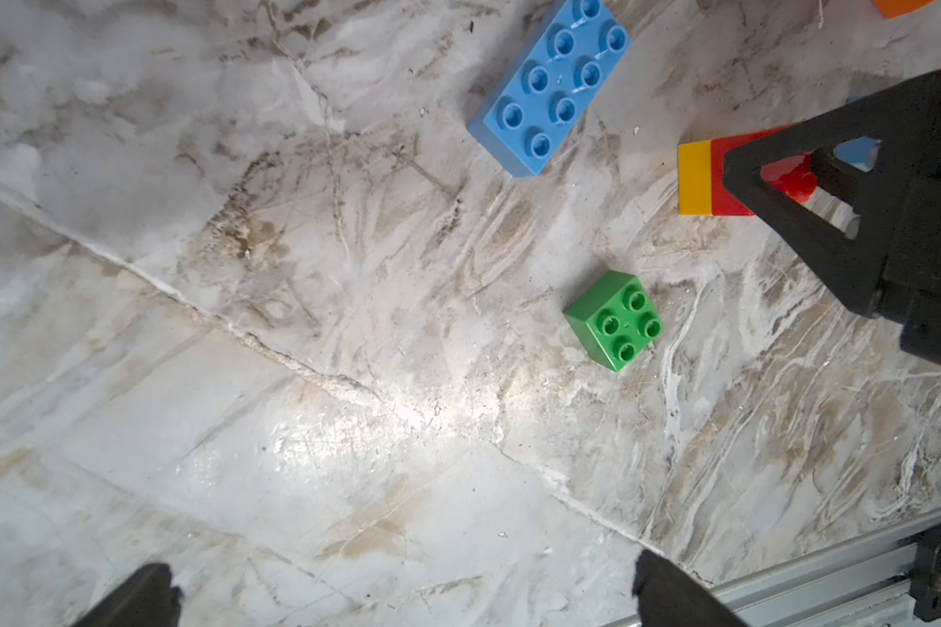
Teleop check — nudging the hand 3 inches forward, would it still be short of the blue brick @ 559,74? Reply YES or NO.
YES
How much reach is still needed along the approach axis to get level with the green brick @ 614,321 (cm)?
12.8 centimeters
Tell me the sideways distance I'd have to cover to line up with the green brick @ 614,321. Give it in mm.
Right: 96 millimeters
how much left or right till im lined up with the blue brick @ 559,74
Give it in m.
Right: 0.061 meters
